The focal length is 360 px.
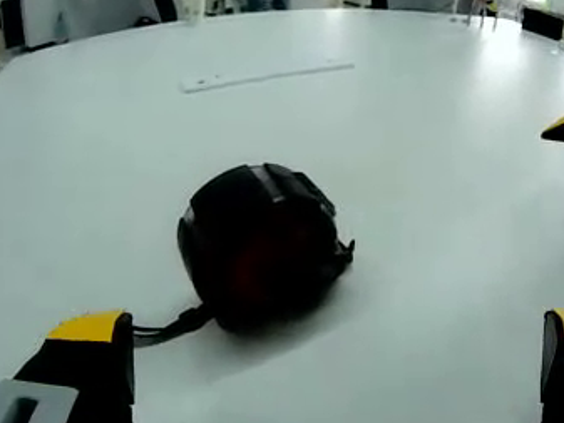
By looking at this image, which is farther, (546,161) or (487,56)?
(487,56)

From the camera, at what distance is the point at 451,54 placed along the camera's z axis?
718 millimetres

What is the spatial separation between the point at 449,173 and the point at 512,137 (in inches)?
6.21

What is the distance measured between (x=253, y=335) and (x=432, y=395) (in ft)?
0.362

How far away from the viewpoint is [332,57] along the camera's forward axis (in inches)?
25.22

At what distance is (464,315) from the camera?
206mm

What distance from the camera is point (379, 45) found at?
2.389ft

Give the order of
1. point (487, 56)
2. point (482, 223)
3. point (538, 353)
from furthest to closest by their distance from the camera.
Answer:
point (487, 56) → point (482, 223) → point (538, 353)

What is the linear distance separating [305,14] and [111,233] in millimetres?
1047

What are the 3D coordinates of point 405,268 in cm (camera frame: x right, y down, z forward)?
(8.7, 4.3, 24.2)

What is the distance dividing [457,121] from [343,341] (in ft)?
1.186

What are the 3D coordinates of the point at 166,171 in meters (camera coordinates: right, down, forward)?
(-0.116, -0.036, 0.339)

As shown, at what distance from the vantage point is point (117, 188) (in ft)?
1.047

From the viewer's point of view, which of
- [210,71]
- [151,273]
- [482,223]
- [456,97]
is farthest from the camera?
[210,71]

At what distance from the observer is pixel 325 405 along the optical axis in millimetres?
173

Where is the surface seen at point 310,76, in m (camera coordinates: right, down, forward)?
(0.043, -0.222, 0.552)

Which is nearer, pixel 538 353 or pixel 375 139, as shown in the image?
pixel 538 353

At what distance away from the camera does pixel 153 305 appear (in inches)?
8.78

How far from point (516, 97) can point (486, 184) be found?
0.343 metres

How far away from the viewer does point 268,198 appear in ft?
0.553

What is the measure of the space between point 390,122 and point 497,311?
286 millimetres

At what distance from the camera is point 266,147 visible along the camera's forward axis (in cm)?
37.2

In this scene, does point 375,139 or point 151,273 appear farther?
point 375,139
